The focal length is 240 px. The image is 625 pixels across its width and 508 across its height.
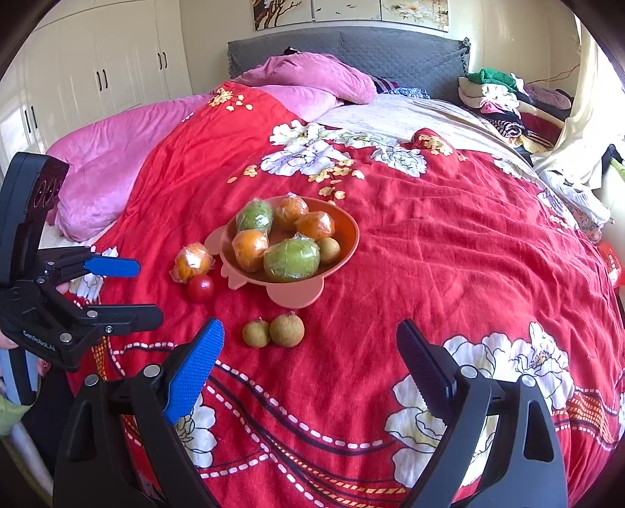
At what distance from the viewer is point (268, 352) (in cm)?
17.4

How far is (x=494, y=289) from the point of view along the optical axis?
0.573ft

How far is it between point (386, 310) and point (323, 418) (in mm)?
93

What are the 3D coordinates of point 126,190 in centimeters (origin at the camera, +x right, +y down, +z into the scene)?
(-34.7, -12.8, 34.5)

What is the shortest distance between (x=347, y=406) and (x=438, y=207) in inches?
10.00

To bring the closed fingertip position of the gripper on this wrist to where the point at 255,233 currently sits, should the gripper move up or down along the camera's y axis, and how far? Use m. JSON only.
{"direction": "up", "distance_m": 0.060}

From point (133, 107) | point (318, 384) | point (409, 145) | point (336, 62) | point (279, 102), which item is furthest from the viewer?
point (133, 107)

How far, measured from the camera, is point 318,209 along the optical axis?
0.273 meters

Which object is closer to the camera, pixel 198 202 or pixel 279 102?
pixel 198 202

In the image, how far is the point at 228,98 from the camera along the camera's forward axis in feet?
1.404

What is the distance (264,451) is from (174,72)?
9.972 feet

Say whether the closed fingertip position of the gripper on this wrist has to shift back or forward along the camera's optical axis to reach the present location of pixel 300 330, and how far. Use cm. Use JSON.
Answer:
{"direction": "forward", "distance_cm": 4.1}

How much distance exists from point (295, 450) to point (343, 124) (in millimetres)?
739

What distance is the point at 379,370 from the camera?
0.484ft

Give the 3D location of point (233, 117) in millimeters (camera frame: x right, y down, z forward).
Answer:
(-161, -299, 429)

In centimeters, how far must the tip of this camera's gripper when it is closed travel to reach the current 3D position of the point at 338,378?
5.4

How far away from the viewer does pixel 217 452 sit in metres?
0.116

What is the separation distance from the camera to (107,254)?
0.903 feet

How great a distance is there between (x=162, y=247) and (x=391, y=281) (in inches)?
10.64

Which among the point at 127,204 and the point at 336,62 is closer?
the point at 127,204

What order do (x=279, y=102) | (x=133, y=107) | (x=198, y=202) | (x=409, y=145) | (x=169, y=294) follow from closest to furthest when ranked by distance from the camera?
(x=169, y=294), (x=198, y=202), (x=409, y=145), (x=279, y=102), (x=133, y=107)

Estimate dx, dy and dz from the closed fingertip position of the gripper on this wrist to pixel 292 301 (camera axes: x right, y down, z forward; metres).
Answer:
(-0.014, -0.003, 0.056)

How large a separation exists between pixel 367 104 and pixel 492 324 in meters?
1.134

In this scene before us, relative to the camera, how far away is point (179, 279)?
0.705 feet

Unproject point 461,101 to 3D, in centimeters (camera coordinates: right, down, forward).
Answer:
(120.3, -123.5, 130.5)

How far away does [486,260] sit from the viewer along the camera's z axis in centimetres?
20.1

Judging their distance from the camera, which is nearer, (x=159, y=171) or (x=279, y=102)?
(x=159, y=171)
